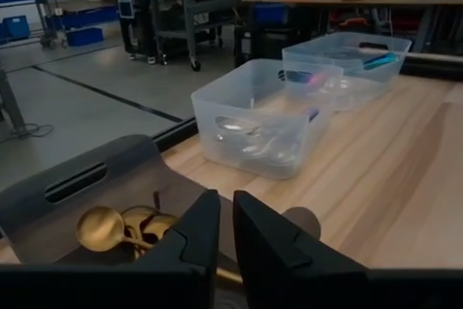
Centering the tool tip on the gold spoon handle located at (x=231, y=276) calls for a sideways translation of 1.2cm to the right.
The camera is separated from the gold spoon handle located at (x=231, y=276) by 23.6cm.
To line the gripper up with the gold spoon handle located at (x=231, y=276) in its own frame, it must move 11.2cm down.
